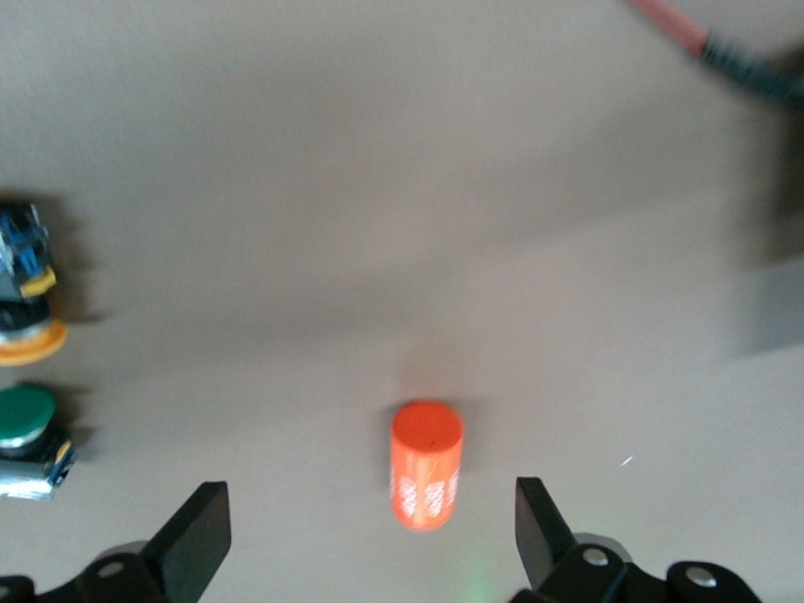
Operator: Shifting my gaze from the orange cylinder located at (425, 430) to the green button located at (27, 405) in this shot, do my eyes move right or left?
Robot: Left.
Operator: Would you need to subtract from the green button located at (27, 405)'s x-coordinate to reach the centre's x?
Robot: No.
